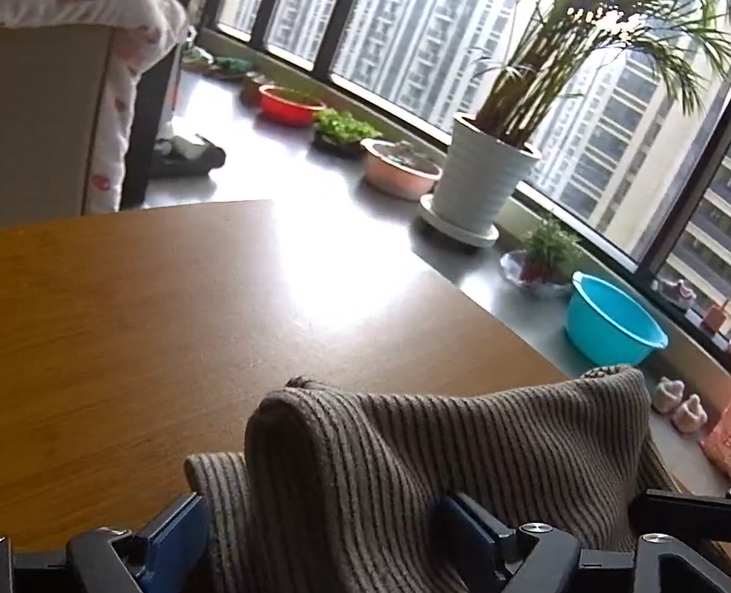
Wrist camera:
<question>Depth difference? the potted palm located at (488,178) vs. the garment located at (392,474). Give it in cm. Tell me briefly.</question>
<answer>Something like 175 cm.</answer>
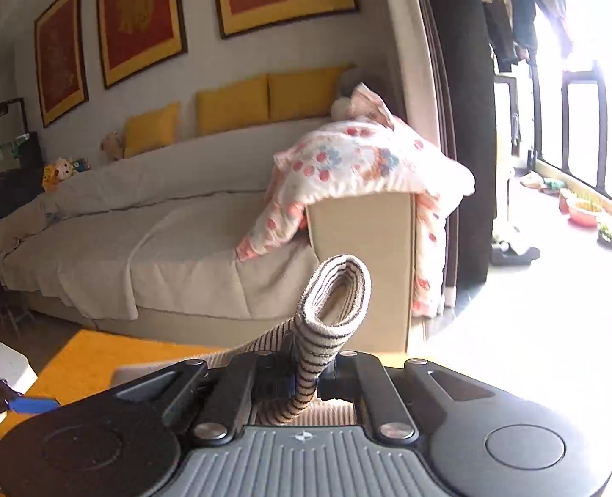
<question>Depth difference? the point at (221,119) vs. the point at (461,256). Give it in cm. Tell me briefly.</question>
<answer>Something like 26 cm.</answer>
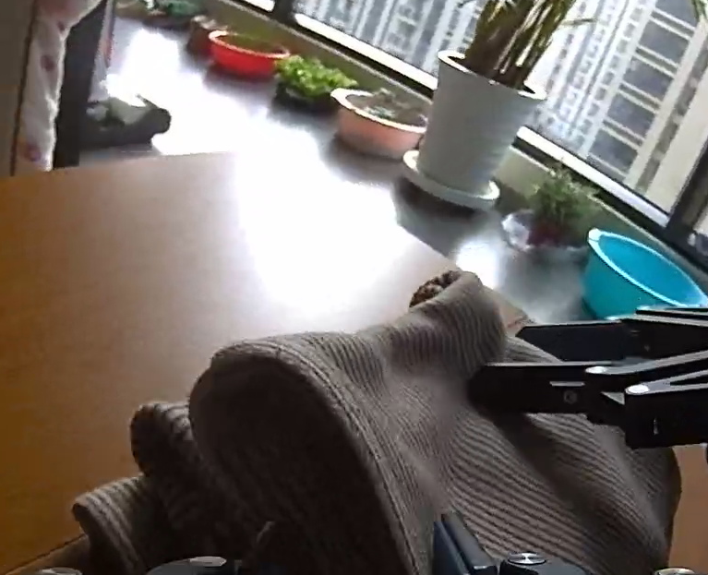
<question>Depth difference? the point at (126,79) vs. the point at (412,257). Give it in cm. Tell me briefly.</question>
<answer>Something like 188 cm.</answer>
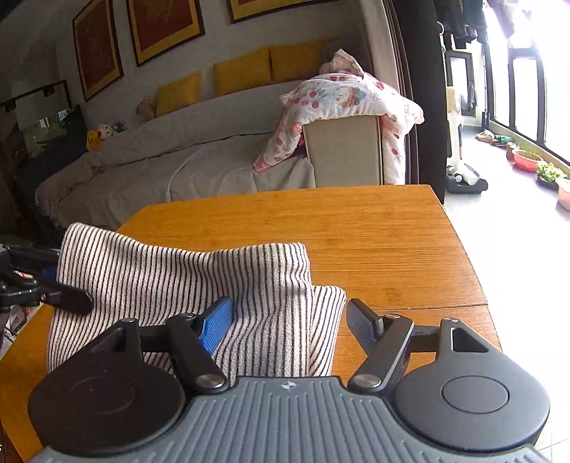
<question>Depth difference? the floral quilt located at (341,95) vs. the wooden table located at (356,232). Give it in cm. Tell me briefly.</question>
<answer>Something like 36 cm.</answer>
